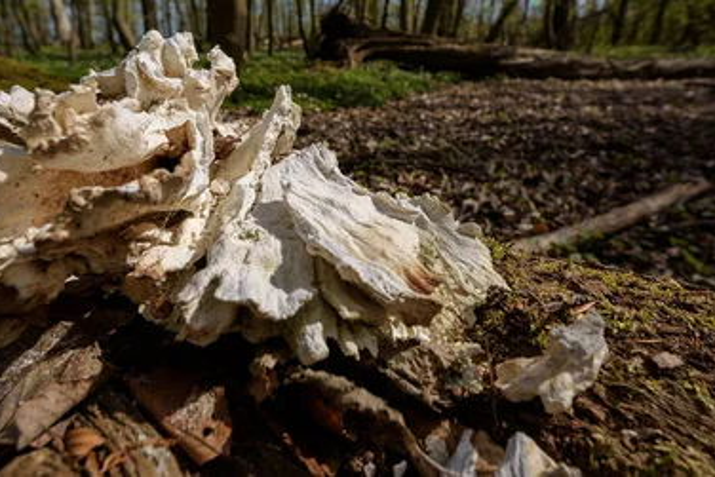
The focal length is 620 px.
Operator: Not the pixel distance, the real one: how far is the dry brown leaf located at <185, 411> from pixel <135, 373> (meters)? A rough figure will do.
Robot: Straight-line distance, the dry brown leaf located at <185, 411> to pixel <135, 373>: 0.03 meters.
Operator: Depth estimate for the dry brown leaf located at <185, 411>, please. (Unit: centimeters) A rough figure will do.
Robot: The dry brown leaf located at <185, 411> appears at a camera distance of 25 centimeters.
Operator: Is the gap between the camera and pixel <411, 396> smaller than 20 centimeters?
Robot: No
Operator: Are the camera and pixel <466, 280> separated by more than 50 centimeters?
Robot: No
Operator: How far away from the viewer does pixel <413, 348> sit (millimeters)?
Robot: Pixel <413, 348> is at a depth of 269 millimeters.
